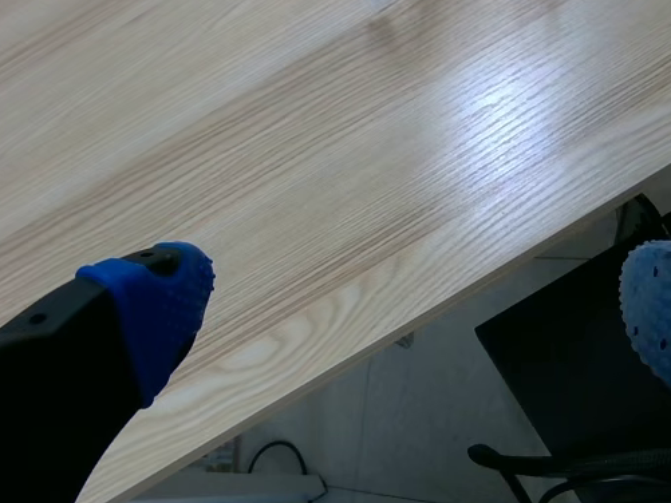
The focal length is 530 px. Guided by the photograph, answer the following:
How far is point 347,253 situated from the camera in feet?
0.959

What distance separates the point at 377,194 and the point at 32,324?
235mm

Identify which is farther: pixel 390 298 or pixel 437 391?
pixel 437 391

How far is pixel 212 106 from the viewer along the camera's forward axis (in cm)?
36.9

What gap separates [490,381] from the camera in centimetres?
91.6

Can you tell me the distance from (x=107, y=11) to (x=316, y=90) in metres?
0.230

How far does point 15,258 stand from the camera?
37.2cm

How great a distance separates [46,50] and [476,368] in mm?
786

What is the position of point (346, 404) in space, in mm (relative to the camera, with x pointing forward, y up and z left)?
(989, -287, -21)

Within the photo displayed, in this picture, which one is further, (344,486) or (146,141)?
(344,486)

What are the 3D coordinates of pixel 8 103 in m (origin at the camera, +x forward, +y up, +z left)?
(0.444, 0.121, 0.265)

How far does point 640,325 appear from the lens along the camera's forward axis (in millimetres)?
96

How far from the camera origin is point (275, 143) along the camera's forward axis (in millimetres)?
338

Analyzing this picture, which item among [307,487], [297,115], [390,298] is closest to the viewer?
[390,298]

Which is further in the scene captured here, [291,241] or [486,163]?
[291,241]

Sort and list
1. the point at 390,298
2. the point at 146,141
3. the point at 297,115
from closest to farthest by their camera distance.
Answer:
1. the point at 390,298
2. the point at 297,115
3. the point at 146,141

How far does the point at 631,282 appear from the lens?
10.0 cm

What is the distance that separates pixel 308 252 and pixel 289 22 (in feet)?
0.600

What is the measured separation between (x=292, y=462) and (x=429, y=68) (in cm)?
84.4

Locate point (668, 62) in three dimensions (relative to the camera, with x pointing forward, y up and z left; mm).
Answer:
(273, 104, -183)

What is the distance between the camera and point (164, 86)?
393 millimetres

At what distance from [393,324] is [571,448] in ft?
0.856

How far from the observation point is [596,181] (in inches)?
10.29
